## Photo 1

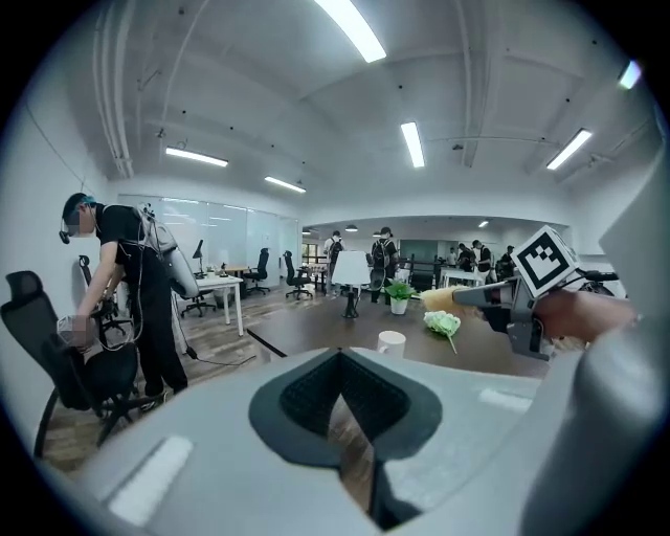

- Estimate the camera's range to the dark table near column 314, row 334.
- 0.6 meters.
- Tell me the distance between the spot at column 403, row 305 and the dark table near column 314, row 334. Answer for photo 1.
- 0.5 meters.
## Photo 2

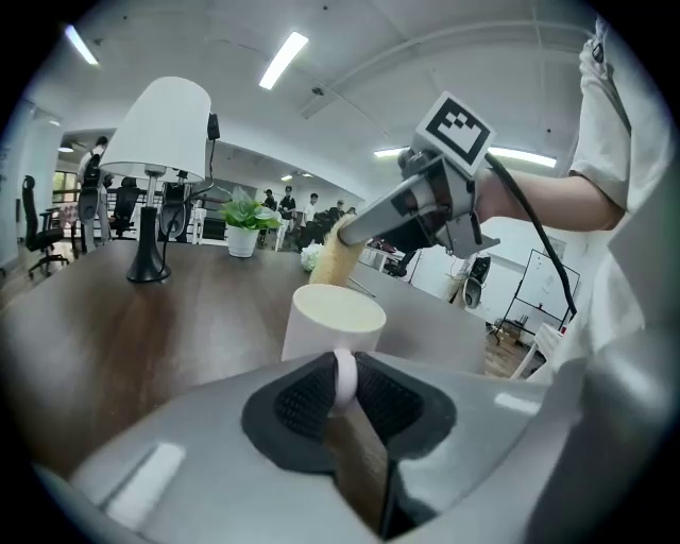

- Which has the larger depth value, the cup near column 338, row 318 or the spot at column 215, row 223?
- The spot at column 215, row 223.
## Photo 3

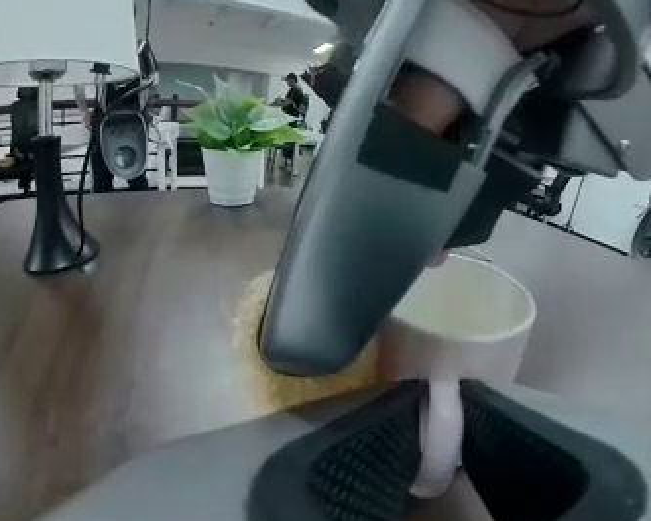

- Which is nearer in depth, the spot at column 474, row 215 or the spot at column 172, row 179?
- The spot at column 474, row 215.
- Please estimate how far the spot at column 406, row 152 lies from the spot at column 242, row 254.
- 0.3 meters.
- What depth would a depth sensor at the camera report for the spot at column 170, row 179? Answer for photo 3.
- 3.3 meters.
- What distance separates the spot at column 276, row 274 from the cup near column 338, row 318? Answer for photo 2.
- 0.3 meters.
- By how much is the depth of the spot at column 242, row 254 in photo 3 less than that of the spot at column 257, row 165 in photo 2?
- 3.2 meters.
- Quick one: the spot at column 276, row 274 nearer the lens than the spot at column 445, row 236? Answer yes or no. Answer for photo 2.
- No.
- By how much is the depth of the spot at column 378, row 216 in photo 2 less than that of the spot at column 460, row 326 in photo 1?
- 0.5 meters.
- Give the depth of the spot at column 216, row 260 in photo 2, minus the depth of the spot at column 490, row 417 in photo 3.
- 0.3 meters.
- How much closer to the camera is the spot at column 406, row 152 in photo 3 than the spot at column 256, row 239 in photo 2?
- 0.4 meters.
